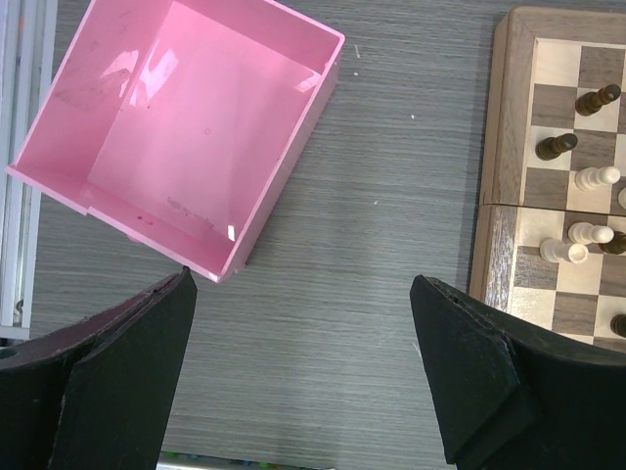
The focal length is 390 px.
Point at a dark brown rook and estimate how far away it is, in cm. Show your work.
Position in the image: (551, 147)
Opposite edges: (536, 153), (577, 139)
Size in pixels = sqrt((577 - 536)**2 + (153 - 139)**2) = 43 px
Actual size ~ 2.7 cm
Depth = focal length * actual size / size in pixels = 390 * 2.7 / 43 = 24.5 cm
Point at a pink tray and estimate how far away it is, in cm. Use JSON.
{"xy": [179, 115], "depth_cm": 29.9}
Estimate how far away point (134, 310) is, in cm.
10.2
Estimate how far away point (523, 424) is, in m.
0.074
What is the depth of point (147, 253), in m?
0.305
